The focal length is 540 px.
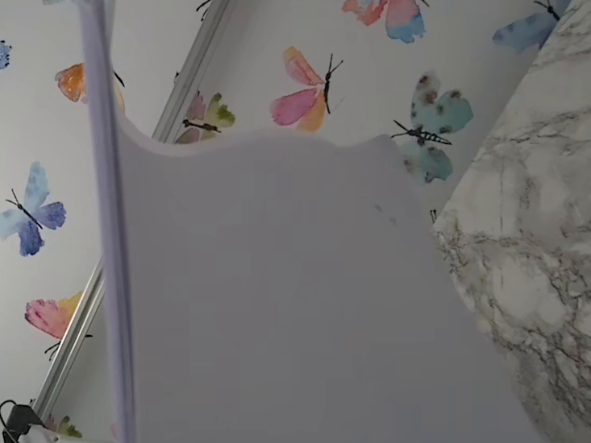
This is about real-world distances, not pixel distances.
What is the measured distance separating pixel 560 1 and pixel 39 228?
2.546 ft

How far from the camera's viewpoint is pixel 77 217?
79.0cm

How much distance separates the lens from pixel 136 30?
755 mm

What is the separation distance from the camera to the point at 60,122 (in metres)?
0.758

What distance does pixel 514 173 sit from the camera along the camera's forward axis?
75.4cm

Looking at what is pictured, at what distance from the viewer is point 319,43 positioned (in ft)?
2.686

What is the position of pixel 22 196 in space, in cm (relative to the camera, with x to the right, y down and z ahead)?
(-41.6, -3.8, 76.3)

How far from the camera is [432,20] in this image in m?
0.846

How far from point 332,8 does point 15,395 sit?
28.93 inches

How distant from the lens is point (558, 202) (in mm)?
674

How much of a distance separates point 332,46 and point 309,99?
7.2 cm

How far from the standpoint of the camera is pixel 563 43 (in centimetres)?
78.8

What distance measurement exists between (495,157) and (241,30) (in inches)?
14.09

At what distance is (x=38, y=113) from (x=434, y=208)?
1.987 ft

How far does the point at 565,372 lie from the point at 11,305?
70.1 centimetres

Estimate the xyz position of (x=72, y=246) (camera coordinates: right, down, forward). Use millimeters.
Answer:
(-343, 35, 795)

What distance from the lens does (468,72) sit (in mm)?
875

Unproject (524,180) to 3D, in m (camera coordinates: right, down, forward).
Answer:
(0.239, -0.042, 0.731)
